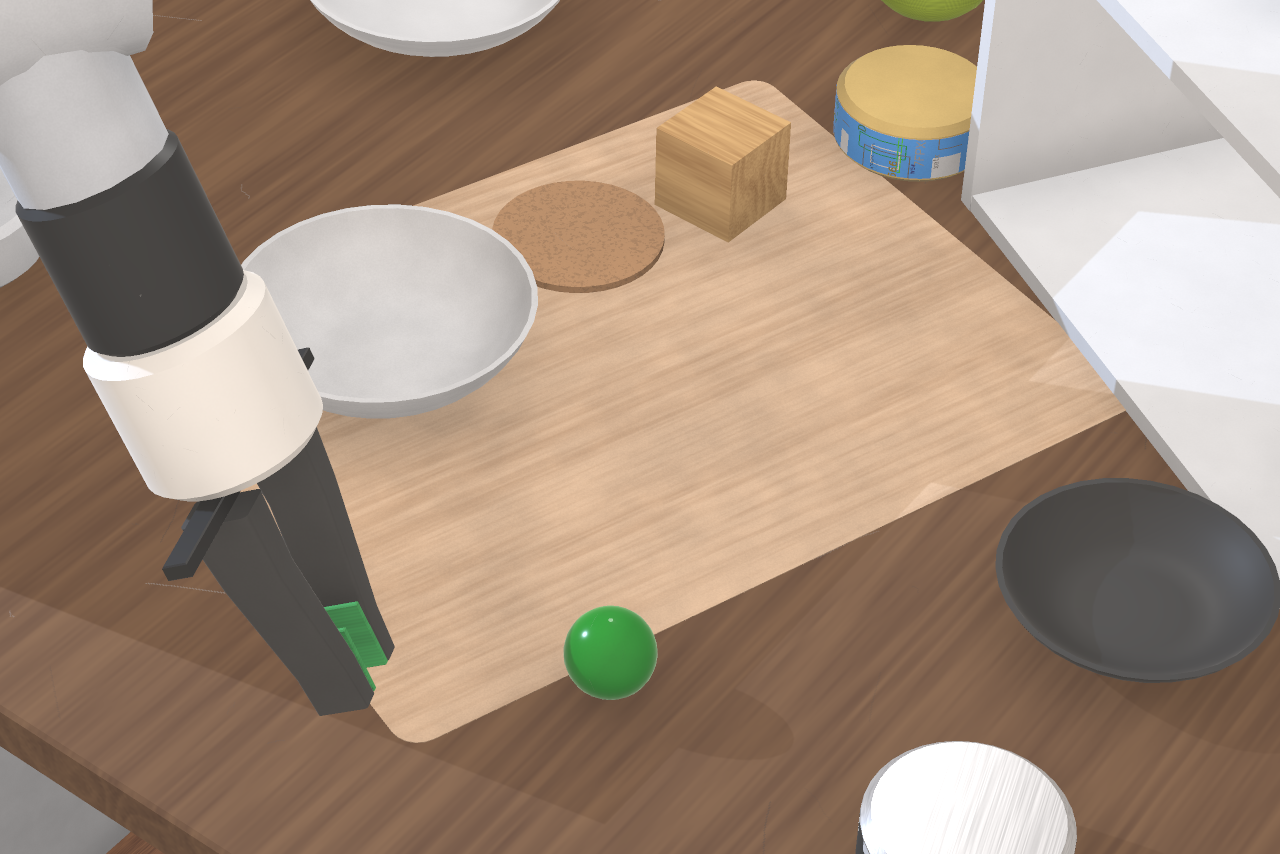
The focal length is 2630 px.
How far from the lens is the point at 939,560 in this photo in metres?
1.184

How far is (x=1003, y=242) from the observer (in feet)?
4.421

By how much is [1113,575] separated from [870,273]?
23.7cm

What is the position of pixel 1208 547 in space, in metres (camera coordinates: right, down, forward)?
(0.255, 0.054, 1.175)

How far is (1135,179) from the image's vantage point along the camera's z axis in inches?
54.44

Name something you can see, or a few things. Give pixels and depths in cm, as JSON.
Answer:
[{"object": "cube", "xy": [722, 163], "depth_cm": 132.4}, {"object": "coaster", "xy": [583, 235], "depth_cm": 134.9}]

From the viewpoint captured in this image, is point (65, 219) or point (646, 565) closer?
point (65, 219)

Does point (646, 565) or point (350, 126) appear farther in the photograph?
point (350, 126)

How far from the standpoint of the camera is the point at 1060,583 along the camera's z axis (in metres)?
1.168

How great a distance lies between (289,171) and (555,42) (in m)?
0.186

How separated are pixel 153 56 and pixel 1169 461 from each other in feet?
2.020

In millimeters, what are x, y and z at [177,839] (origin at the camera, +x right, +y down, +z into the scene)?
(-189, 169, 1073)

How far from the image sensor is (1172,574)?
46.21 inches

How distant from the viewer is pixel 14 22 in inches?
31.84

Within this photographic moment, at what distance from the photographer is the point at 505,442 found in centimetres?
123.7

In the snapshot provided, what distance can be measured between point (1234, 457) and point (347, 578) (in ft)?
1.525

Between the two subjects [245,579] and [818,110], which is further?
[818,110]

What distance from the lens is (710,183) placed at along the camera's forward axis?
52.67 inches
